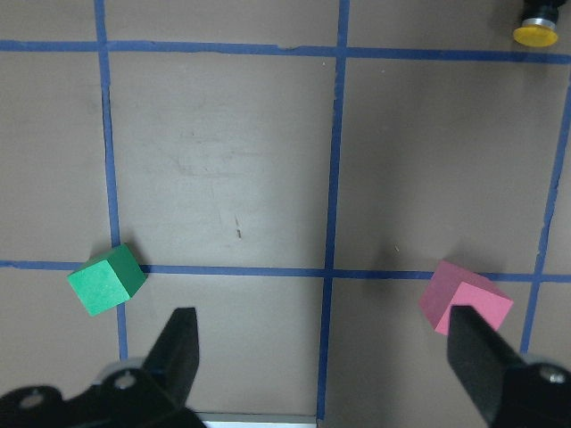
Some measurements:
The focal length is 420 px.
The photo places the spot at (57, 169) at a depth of 44.5 centimeters.
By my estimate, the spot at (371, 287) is 47.8 centimeters from the camera.
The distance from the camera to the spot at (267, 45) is 41.5 centimeters.
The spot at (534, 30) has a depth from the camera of 38.6 centimeters.
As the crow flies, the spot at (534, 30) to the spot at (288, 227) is 30.5 centimeters.
